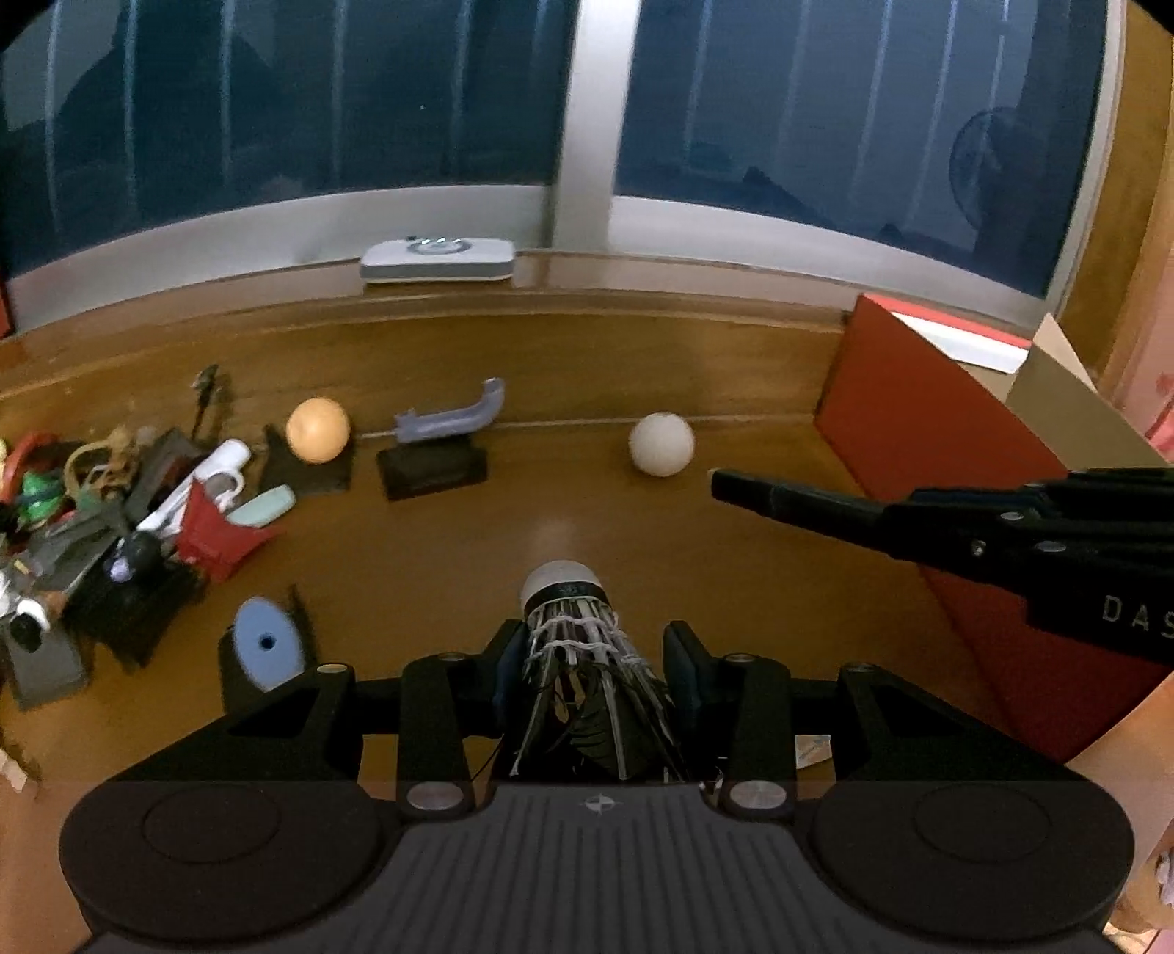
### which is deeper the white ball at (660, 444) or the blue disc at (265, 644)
The white ball.

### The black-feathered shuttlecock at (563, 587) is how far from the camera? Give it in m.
Around 0.156m.

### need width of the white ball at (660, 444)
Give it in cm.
Around 4.1cm.

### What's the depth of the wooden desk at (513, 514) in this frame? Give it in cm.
Around 31.0cm.

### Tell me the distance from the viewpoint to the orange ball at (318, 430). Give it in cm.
Around 29.3cm.

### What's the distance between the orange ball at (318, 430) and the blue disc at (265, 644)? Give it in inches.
Around 5.4in.

